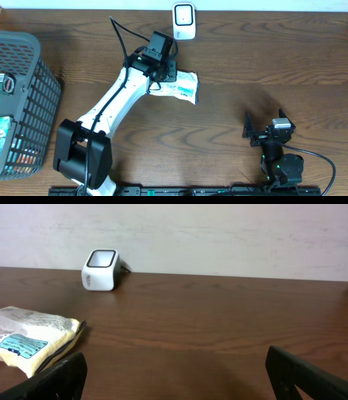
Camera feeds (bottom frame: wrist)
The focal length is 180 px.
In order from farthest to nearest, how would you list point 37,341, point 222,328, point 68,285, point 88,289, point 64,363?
point 68,285
point 88,289
point 222,328
point 37,341
point 64,363

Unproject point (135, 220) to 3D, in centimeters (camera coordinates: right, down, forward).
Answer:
(-10.9, -24.0, 51.9)

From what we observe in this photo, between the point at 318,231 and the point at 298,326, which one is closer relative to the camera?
the point at 298,326

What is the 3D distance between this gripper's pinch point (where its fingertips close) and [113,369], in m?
0.22

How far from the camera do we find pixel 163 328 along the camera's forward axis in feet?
1.19

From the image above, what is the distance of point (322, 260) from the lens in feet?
1.76

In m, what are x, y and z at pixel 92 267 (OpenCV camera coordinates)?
(-0.215, -0.091, 0.472)

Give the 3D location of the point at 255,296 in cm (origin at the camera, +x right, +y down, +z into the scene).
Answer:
(22.5, -1.4, 47.7)

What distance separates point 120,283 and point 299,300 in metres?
0.50

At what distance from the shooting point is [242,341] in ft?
1.09

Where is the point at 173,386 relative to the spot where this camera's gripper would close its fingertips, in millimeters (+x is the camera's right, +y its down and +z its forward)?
(2, 88, 159)

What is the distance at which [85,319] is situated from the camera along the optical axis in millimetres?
380

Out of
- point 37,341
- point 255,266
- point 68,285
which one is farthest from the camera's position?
point 255,266

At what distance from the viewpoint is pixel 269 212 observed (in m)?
0.48

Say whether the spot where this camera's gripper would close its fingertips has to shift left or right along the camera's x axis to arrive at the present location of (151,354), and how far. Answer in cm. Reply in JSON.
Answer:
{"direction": "left", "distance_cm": 3.6}

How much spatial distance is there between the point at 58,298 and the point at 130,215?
30.6cm

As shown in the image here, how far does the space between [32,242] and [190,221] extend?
1.714 feet

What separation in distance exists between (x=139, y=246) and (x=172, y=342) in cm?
35.4

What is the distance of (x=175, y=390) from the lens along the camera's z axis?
25.0cm

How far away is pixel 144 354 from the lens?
30.3 centimetres

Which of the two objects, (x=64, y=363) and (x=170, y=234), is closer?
(x=64, y=363)

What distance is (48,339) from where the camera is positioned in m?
0.28

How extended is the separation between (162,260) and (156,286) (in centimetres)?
10.8

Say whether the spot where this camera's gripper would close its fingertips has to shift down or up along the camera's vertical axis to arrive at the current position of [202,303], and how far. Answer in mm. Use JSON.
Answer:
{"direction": "up", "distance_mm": 30}

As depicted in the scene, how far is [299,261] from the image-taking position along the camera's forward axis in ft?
1.77

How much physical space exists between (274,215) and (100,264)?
501mm
